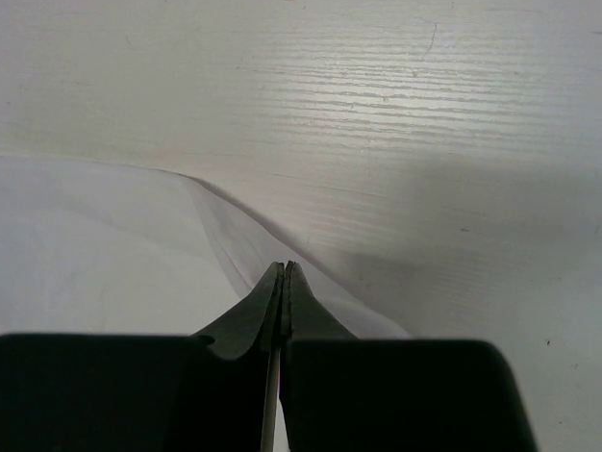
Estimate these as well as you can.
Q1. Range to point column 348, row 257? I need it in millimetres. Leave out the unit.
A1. 205

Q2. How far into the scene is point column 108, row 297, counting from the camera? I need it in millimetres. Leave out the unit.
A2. 267

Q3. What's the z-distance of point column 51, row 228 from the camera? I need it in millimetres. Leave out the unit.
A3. 272

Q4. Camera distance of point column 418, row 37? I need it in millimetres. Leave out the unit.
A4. 175

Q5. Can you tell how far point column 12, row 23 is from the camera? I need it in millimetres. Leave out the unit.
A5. 248

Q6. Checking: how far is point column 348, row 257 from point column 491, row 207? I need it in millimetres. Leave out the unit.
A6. 75

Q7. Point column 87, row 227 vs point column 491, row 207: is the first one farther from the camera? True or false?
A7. True.

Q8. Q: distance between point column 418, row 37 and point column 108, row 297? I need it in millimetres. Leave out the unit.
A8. 255

